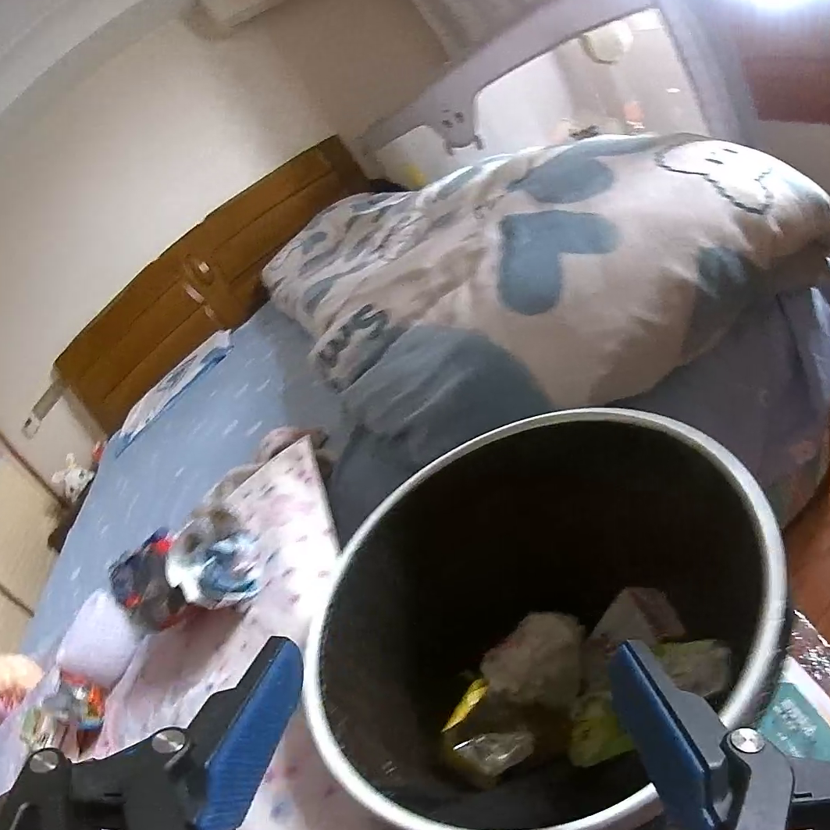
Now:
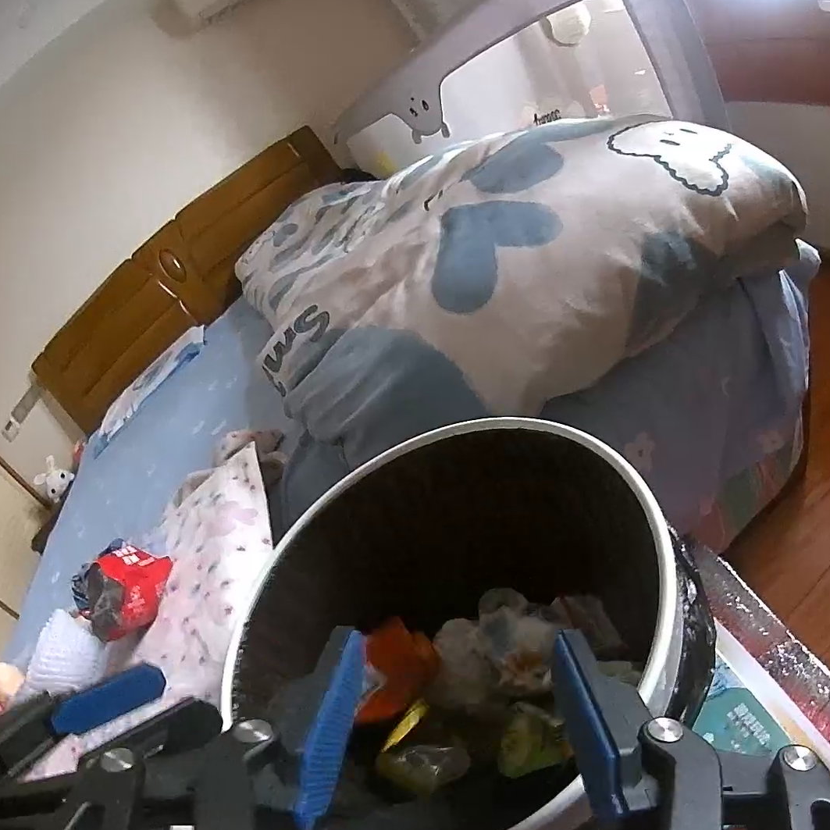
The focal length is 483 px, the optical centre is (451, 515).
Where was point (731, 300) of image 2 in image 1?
[767, 315]
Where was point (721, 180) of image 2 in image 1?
[766, 199]
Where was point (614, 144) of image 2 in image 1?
[663, 161]
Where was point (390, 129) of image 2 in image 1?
[421, 140]
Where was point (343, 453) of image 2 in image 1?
[407, 447]
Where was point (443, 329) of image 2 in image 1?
[511, 331]
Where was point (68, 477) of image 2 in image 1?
[87, 476]
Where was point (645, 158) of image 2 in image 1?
[694, 175]
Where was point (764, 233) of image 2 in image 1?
[801, 251]
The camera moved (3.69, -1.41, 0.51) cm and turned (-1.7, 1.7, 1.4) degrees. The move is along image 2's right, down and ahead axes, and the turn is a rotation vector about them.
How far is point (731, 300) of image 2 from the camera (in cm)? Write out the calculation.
Match in image 1: (767, 315)
Lens distortion: too large to triangulate
Estimated depth ~ 41.7 cm
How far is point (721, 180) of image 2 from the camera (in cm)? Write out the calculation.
Match in image 1: (766, 199)
Lens distortion: too large to triangulate
Estimated depth ~ 29.2 cm
